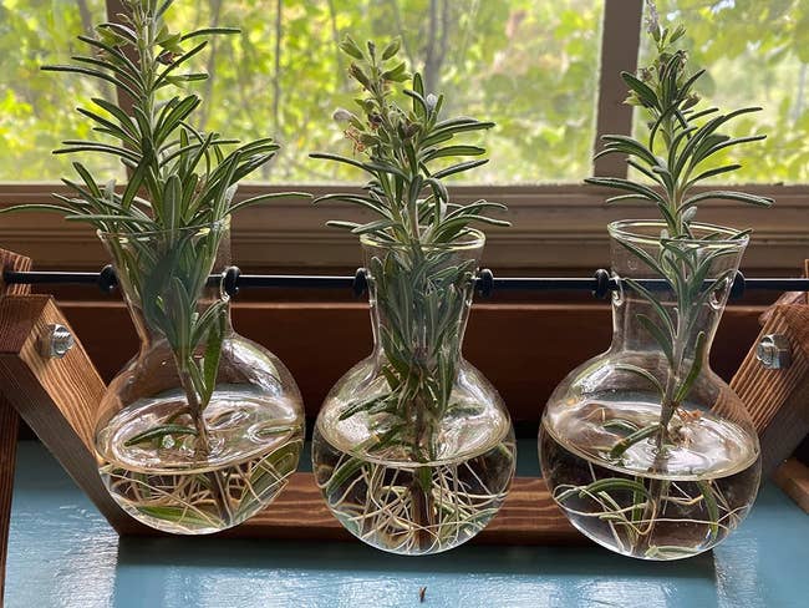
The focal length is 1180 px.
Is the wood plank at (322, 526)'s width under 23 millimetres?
No

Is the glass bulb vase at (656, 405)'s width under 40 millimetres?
No

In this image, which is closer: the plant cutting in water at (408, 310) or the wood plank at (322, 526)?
The plant cutting in water

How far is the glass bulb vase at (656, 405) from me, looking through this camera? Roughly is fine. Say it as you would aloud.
Four hundred sixty-one millimetres

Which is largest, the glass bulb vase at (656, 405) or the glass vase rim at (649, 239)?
The glass bulb vase

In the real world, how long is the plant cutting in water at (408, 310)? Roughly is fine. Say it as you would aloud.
One hundred eighty-eight millimetres

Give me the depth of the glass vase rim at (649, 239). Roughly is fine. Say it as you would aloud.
Four hundred twenty-eight millimetres

